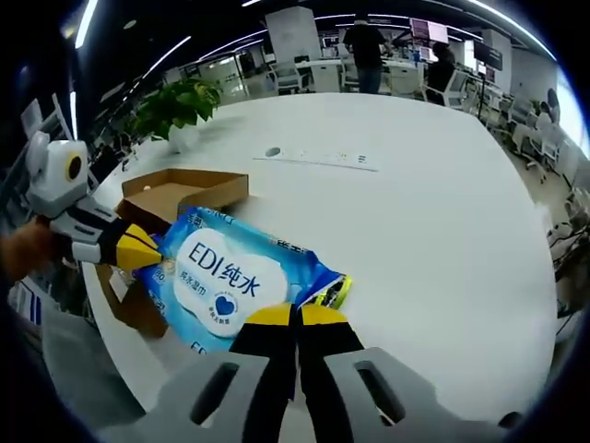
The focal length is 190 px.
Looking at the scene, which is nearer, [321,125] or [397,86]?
[321,125]

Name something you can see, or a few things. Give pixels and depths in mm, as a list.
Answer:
- box [180,192]: 370 mm
- potted plant [174,105]: 492 mm
- white table [415,203]: 270 mm

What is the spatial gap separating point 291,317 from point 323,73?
3.150 meters

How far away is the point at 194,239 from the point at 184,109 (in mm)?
609

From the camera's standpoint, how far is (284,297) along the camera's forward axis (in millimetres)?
124

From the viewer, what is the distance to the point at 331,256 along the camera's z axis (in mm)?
244

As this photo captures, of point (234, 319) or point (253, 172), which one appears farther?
point (253, 172)

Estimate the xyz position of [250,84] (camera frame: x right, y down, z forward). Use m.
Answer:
(-1.251, -3.681, 4.334)

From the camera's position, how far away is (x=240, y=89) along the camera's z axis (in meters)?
4.453

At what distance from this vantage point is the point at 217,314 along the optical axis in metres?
0.122

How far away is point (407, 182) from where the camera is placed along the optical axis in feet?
0.996

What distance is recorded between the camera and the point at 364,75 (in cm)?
190.2

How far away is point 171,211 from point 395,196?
359mm

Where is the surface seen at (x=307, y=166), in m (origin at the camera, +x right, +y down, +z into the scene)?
(0.024, -0.105, 0.386)

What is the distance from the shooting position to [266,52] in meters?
3.930

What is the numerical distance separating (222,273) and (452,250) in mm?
281

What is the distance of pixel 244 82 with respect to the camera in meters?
4.354

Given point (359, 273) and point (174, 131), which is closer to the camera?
point (359, 273)
